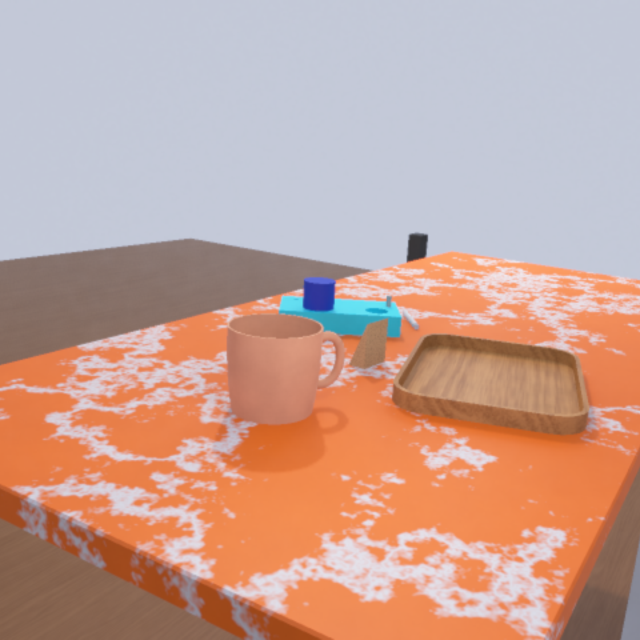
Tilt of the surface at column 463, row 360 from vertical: 90 degrees
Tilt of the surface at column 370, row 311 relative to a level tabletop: 5 degrees
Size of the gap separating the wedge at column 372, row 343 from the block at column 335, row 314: 4.1 inches
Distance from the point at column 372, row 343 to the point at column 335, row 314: 5.9 inches
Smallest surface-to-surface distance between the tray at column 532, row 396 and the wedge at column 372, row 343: 1.3 inches
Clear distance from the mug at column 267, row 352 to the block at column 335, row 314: 9.8 inches
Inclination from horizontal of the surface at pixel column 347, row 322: 89 degrees
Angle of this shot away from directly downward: 75 degrees
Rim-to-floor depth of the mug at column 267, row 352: 3.3 inches
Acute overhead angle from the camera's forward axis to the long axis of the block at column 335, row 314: 89 degrees
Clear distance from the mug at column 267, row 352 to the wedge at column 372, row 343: 4.4 inches
